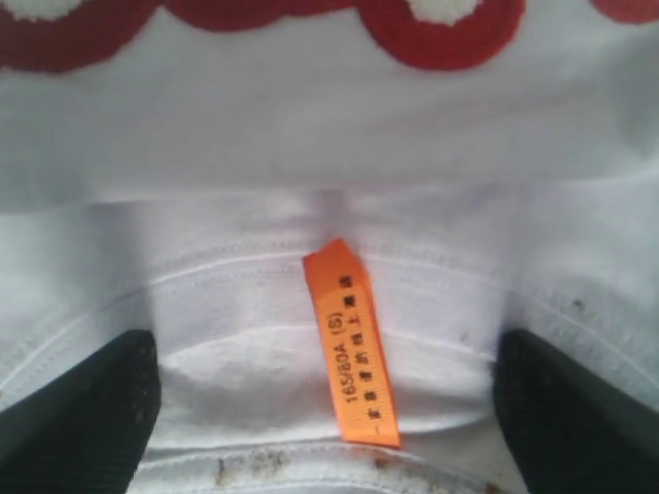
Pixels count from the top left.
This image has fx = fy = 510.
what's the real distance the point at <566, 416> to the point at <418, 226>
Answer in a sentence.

The distance is about 45 mm.

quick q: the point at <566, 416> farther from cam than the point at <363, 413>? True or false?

False.

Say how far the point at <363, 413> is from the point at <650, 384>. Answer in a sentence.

My estimate is 61 mm.

